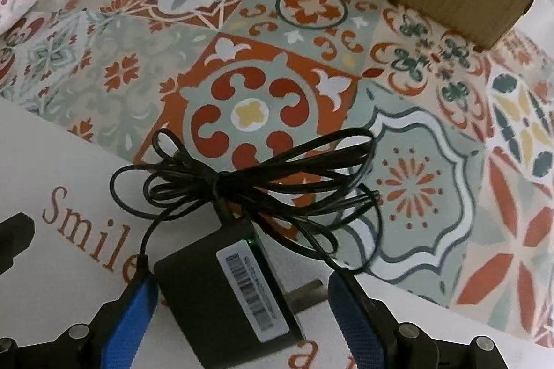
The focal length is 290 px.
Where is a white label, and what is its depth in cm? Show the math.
Location: (240, 267)
Edge pixels: (237, 299), (267, 284)
Apparent size = √((267 - 237)² + (299 - 284)²) = 34 px
Actual size ≈ 1.2 cm
Depth = focal length × actual size / apparent size = 290 × 1.2 / 34 = 10.2 cm
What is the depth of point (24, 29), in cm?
20.3
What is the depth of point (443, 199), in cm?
12.7
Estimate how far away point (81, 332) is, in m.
0.070
